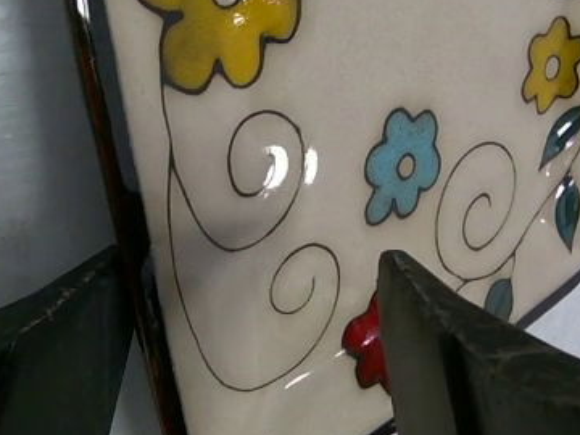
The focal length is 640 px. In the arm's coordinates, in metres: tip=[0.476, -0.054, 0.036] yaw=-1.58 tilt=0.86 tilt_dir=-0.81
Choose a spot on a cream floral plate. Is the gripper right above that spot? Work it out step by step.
Cream floral plate: at (369, 7)
Going straight down, the gripper lands at: (232, 250)
Offset right in the image: about 0.045 m
Offset up in the image: about 0.056 m
Image right, in the arm's axes = (cos(yaw), sin(yaw)) = (cos(-1.58), sin(-1.58)) = (-0.009, -1.000)
Image up, in the arm's axes = (-sin(yaw), cos(yaw)) = (1.000, -0.009)
Move = offset right * image right + offset up * image up = 0.045 * (-0.009, -1.000) + 0.056 * (1.000, -0.009) = (0.056, -0.046) m
Target = tip + move = (0.476, -0.054) + (0.056, -0.046) = (0.532, -0.100) m
Distance to move = sqrt(0.056^2 + (-0.046)^2) = 0.072 m
Lined up (within 0.02 m)? 0.072 >= 0.02, so no
